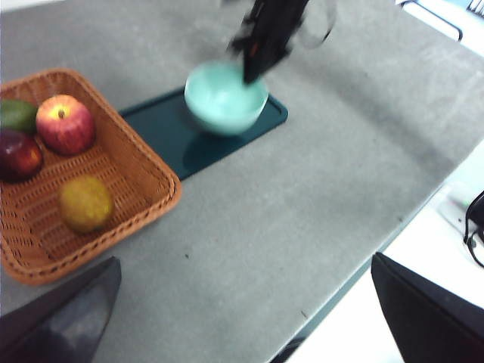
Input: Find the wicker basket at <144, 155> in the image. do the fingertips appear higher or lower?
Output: lower
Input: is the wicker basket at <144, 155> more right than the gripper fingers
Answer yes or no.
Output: no
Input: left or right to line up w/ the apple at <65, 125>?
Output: left
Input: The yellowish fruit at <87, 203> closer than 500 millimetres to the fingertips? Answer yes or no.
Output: yes
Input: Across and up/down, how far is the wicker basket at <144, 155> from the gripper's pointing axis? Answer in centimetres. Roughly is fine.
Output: left by 13 centimetres, down by 5 centimetres
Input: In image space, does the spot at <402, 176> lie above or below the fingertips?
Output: above
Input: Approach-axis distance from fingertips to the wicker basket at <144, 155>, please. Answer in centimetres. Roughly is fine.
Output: roughly 31 centimetres
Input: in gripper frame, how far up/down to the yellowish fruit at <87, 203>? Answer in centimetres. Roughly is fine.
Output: down by 9 centimetres
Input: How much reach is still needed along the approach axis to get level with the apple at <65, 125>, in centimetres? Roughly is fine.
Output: roughly 32 centimetres
